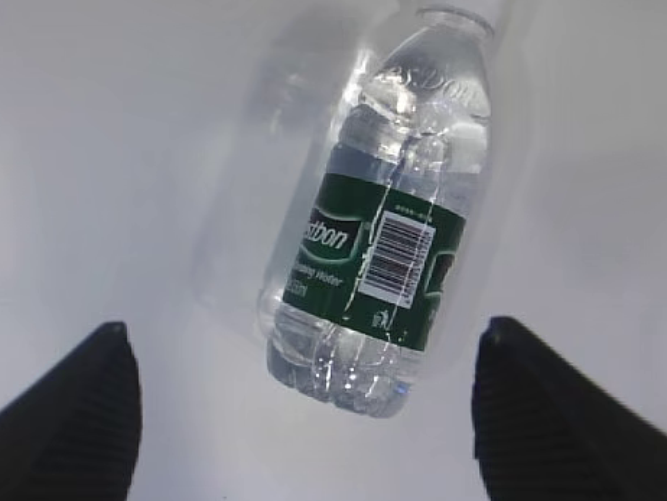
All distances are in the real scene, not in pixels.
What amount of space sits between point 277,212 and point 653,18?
199 millimetres

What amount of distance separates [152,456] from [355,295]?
0.12 meters

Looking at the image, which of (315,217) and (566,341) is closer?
(315,217)

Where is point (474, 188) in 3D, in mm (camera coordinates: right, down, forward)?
(55, -24, 278)

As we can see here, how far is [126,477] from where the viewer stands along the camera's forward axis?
113mm

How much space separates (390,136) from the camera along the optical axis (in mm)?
264

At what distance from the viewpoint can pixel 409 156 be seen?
0.860 feet

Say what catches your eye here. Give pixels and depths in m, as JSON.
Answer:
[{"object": "bottle", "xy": [403, 220], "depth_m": 0.259}]

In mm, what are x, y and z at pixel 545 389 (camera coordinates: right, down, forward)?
(27, 18, 94)

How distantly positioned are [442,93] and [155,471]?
0.643 ft

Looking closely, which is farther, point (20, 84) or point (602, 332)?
point (602, 332)

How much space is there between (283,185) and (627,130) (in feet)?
0.53

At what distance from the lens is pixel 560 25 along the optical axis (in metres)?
0.33

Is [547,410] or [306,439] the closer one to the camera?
[547,410]

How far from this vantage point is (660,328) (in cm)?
33.9

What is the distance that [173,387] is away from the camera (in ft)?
1.00

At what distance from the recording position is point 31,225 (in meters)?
0.29

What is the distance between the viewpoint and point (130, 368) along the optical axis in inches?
4.43
